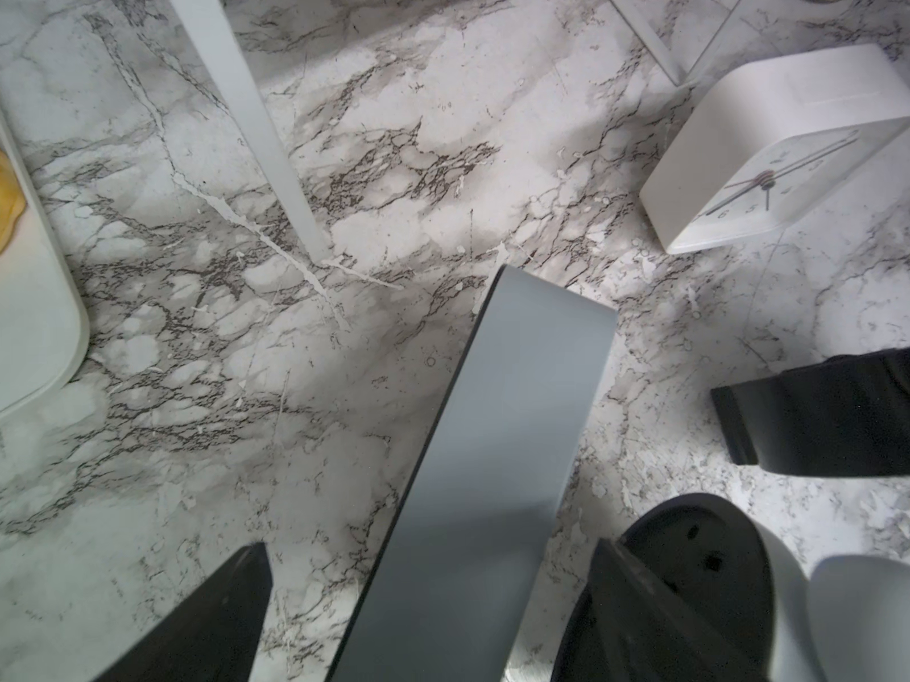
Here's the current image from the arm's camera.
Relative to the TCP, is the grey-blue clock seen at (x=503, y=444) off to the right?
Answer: yes
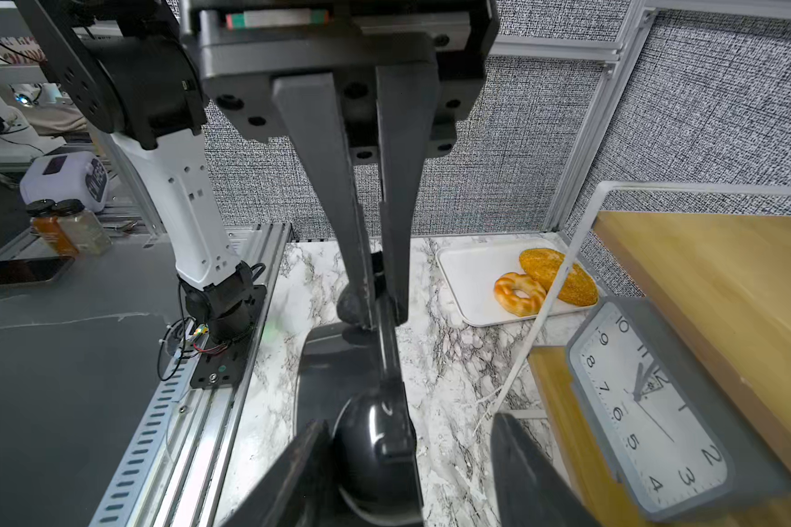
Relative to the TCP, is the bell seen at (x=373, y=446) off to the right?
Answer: no
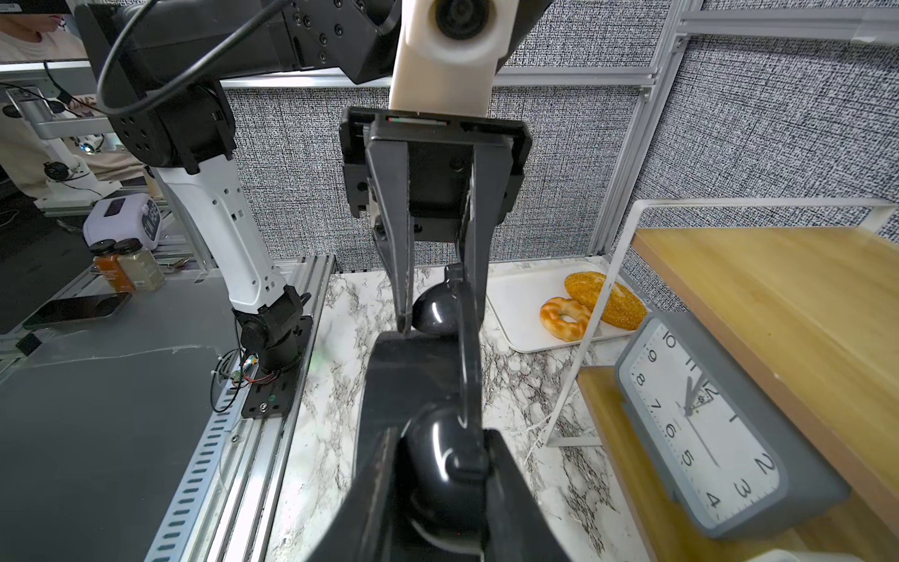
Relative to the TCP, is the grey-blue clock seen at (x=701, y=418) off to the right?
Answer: yes
